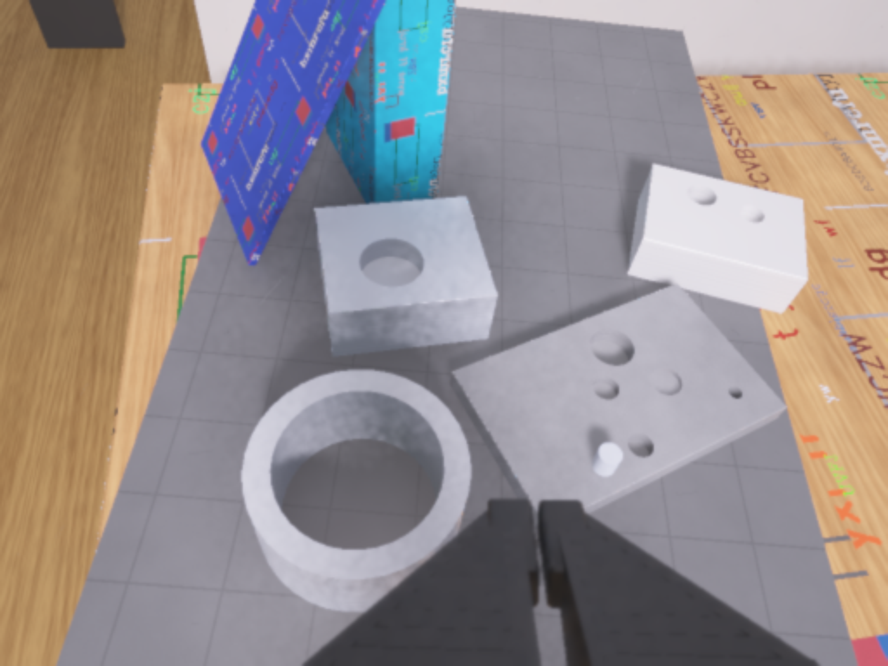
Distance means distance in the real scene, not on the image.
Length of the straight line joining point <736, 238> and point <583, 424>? 165 mm
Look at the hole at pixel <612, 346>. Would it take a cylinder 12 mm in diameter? yep
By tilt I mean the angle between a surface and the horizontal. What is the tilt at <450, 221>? 0 degrees
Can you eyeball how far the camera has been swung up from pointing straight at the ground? 37 degrees
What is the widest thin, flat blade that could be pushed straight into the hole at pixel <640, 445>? 14 mm
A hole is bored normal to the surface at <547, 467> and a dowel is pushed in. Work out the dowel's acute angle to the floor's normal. 0 degrees
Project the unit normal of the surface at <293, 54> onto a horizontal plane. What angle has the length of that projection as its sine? 62 degrees
